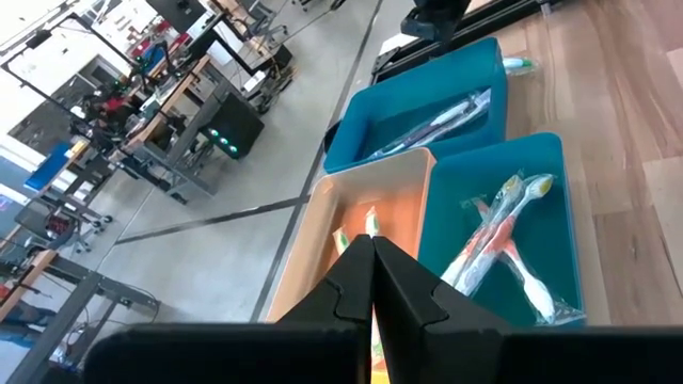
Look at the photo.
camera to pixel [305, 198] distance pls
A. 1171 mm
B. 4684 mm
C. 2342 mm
C
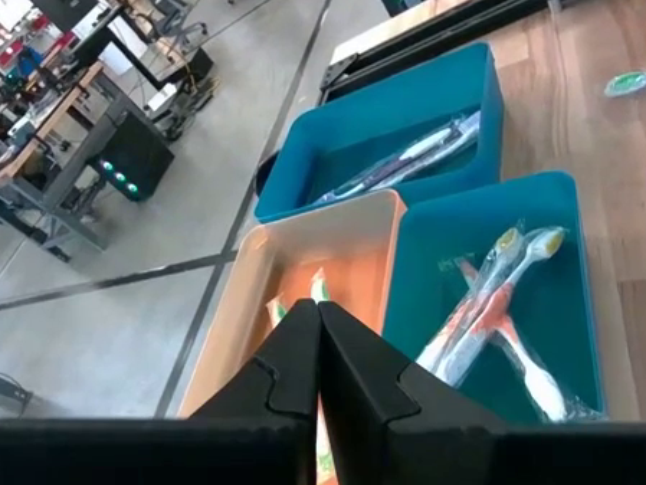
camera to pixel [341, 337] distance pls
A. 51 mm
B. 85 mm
B
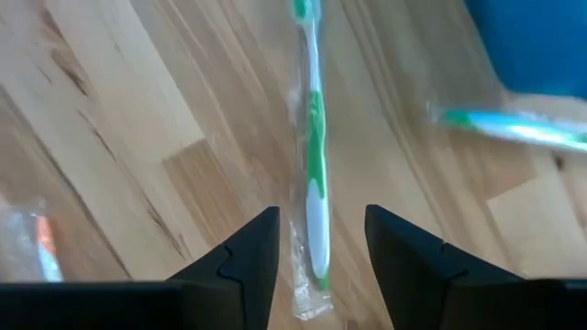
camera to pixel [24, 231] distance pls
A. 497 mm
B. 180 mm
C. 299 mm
B
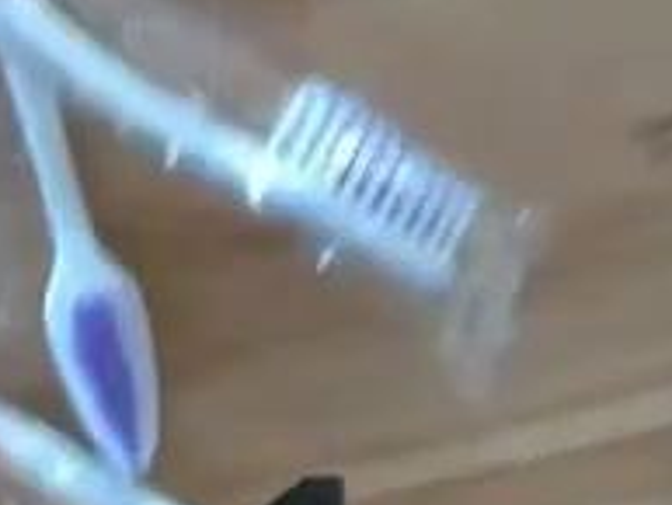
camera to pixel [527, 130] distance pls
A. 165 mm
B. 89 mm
A
